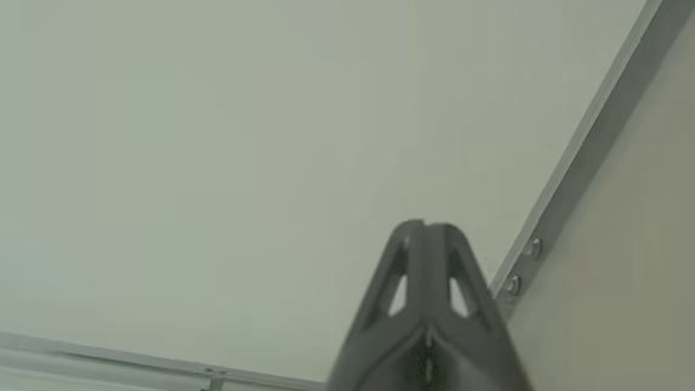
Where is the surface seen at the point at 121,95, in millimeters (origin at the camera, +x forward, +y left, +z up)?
(796, 289, 129)

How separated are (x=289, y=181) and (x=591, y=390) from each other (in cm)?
50.9

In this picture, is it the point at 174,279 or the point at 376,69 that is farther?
the point at 174,279

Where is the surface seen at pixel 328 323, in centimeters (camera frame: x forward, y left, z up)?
(102.7, 3.2, -21.9)

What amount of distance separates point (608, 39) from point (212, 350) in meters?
0.801

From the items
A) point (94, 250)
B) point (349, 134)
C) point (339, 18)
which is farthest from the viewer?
point (94, 250)

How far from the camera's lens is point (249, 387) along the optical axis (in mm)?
1056

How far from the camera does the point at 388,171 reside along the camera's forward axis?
0.861 meters

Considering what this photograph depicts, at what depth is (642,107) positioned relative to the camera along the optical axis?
80.2 centimetres

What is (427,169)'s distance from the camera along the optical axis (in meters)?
0.859

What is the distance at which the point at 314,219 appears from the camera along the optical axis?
90.7cm

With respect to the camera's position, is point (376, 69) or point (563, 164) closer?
point (376, 69)

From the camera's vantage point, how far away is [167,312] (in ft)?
3.296

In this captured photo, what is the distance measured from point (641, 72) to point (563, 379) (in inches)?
17.89

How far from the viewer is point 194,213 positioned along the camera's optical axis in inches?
35.35

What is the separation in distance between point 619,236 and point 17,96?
2.667 feet

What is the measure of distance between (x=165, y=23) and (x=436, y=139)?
0.378 meters

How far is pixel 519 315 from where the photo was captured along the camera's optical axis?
3.330 feet

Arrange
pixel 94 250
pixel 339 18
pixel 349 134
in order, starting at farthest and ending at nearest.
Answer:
1. pixel 94 250
2. pixel 349 134
3. pixel 339 18

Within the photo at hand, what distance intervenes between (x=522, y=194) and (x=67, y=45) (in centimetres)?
64.5

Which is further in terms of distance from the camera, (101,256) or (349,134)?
(101,256)

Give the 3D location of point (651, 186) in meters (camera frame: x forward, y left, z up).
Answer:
(0.745, -0.398, 0.011)

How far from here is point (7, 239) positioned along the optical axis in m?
0.920
